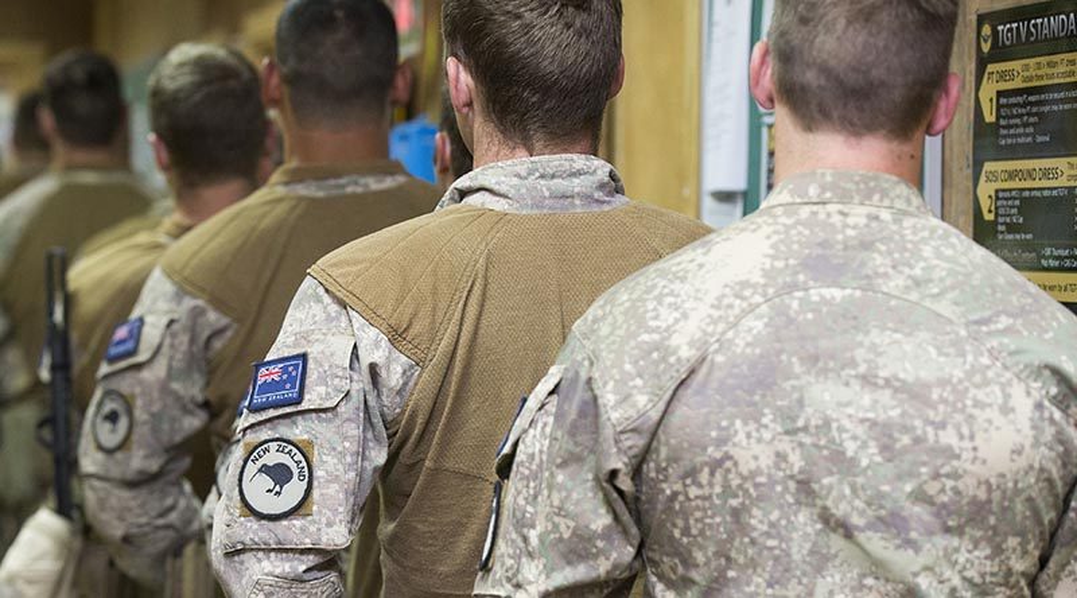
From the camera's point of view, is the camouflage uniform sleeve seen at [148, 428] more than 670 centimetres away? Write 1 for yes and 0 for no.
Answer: 0
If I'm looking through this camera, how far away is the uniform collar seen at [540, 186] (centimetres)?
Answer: around 213.6 centimetres
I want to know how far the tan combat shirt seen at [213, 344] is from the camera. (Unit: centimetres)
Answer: around 273.8 centimetres
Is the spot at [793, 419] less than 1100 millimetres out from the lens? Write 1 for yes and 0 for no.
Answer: 0
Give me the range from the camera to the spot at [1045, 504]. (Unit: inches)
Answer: around 70.0 inches
